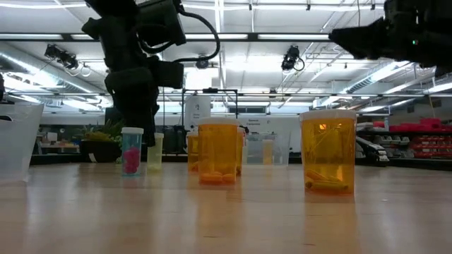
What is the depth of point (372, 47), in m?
0.398
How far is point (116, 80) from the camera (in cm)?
27.7
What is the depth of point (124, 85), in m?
0.279
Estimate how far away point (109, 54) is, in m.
0.347
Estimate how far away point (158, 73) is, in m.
0.359
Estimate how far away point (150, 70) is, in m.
0.289
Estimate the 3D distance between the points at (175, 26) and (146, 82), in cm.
12.3
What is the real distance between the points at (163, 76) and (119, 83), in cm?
9.3
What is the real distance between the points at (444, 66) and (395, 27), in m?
0.153
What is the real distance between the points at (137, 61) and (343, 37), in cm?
36.8
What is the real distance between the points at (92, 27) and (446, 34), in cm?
59.0
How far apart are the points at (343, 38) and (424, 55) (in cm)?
14.0
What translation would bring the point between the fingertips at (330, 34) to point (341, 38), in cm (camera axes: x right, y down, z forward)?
0.9, 1.8, -2.4
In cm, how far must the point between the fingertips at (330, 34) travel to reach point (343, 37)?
3.3
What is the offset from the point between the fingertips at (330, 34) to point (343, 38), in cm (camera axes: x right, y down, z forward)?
1.2, 1.8, -2.6
